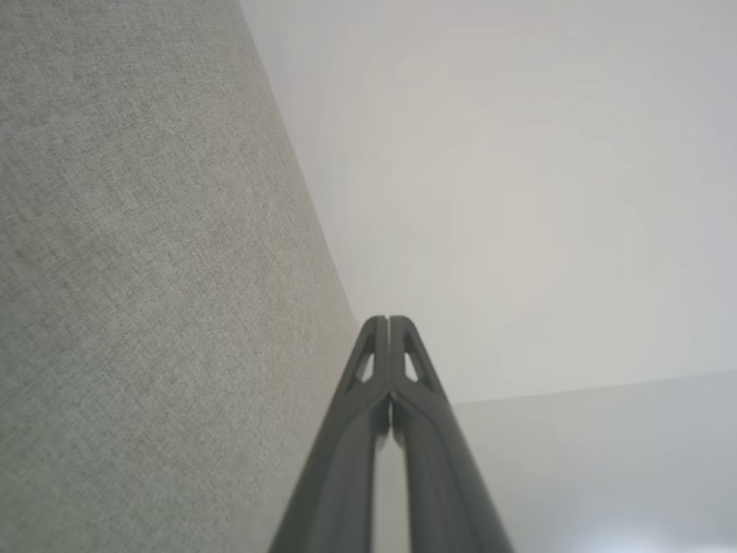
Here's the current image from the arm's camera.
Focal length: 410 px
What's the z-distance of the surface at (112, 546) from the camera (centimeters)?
It's roughly 15.3cm from the lens.
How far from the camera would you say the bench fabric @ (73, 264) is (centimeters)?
It's roughly 15.3cm from the lens.
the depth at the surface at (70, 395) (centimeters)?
It's 14.6cm away.
